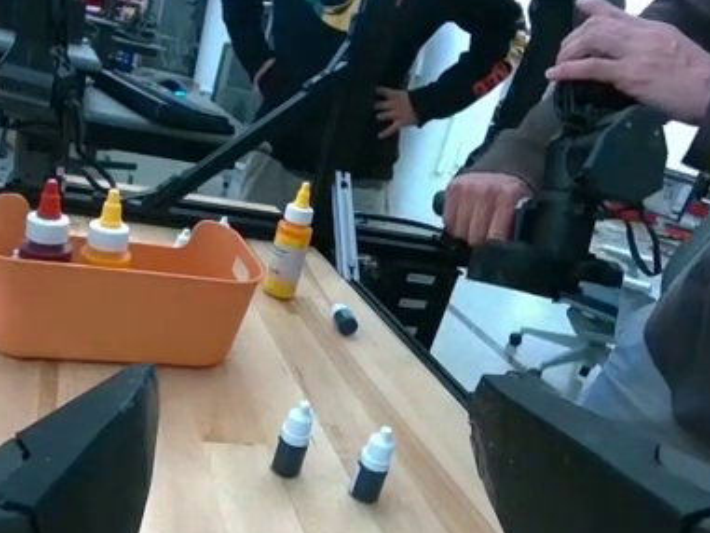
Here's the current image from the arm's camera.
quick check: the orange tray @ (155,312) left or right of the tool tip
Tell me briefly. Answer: My answer: left.
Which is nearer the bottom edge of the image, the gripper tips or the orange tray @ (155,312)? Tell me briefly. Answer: The gripper tips are nearer the bottom of the image than the orange tray @ (155,312).
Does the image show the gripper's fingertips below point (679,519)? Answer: No.
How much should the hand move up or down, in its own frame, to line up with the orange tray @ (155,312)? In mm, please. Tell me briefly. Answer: Move the gripper 110 mm down.
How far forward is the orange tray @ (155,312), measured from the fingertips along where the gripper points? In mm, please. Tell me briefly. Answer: About 305 mm.
